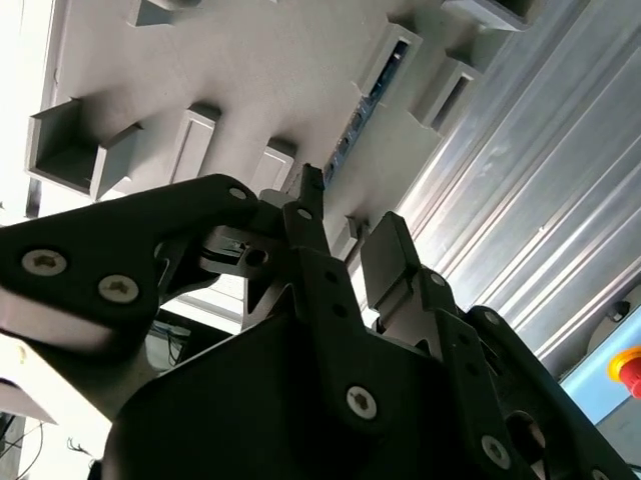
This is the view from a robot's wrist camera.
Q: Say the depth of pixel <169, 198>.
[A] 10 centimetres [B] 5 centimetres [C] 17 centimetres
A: A
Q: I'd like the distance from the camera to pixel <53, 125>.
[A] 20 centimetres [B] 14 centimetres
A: A
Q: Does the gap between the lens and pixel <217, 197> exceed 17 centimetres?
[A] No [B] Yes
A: A
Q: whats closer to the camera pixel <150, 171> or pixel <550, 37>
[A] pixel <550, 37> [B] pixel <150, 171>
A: A
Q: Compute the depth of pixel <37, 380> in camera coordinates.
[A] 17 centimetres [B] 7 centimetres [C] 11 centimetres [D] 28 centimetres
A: B
